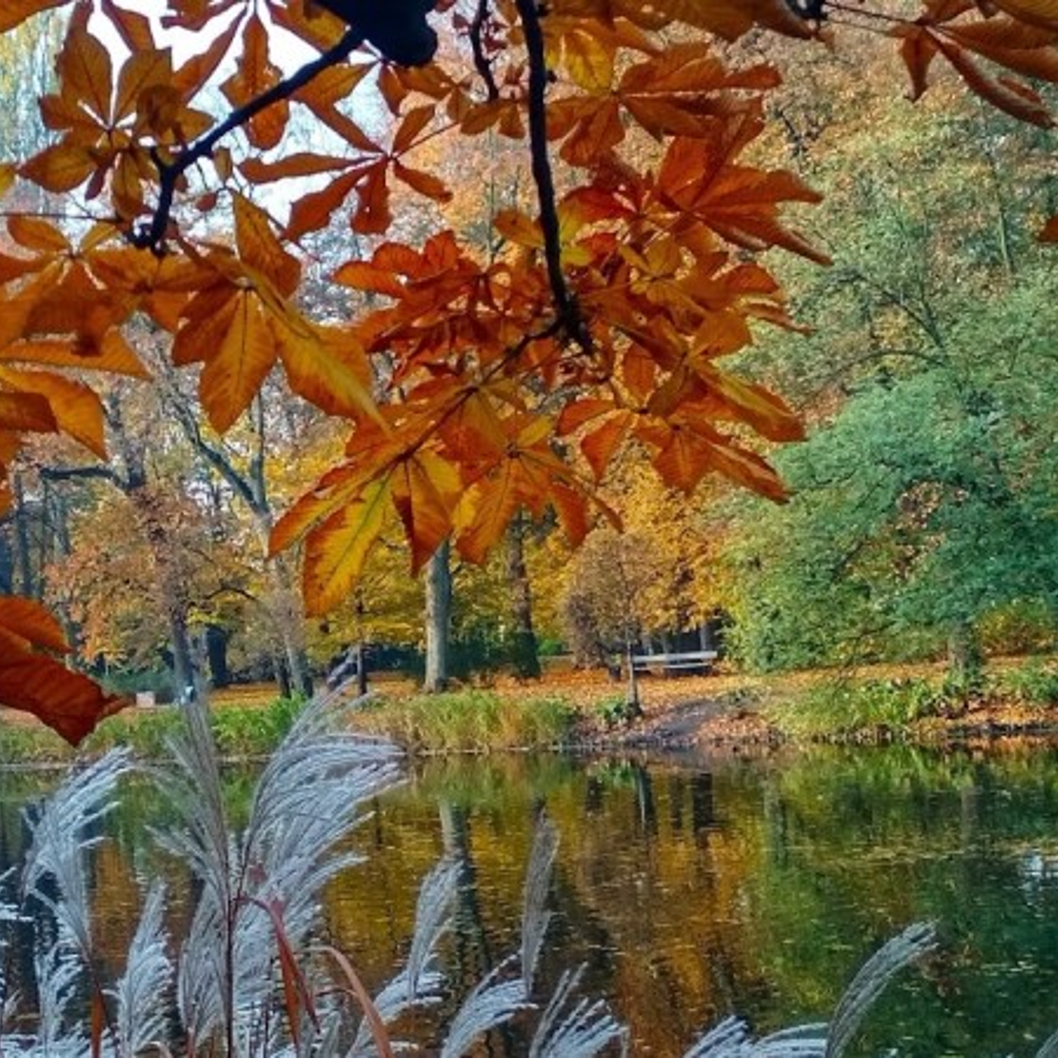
Input: From the camera's point of view, is point 398,295 or the autumn leaf near 8,675 farther away? Use a full sentence.
Output: Between the autumn leaf near 8,675 and point 398,295, the object deeper in the scene is point 398,295.
Input: how far away is the dark branch near 224,128 from the camera in this shot
Use a full sentence.
Output: In camera coordinates, the dark branch near 224,128 has a depth of 108.0 cm.
Input: Range to point 697,104? Use a full sentence.
Output: Relative to the camera, point 697,104 sits at a depth of 115.5 cm.
